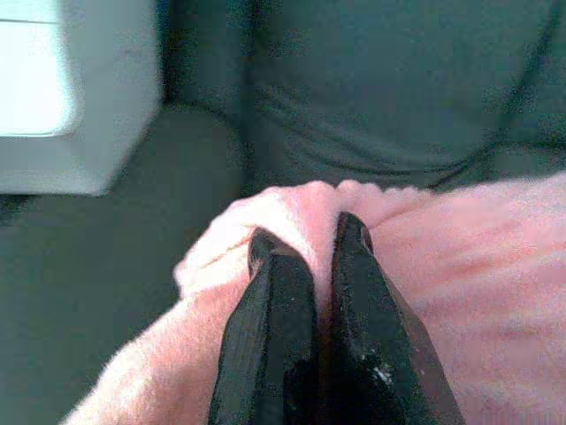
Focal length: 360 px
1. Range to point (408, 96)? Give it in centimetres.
62.1 centimetres.
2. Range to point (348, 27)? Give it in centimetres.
57.9 centimetres.
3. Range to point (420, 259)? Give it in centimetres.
10.9 centimetres.
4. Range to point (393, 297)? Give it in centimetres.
6.7 centimetres.
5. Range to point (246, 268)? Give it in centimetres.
10.6 centimetres.
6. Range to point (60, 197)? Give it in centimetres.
38.7 centimetres.
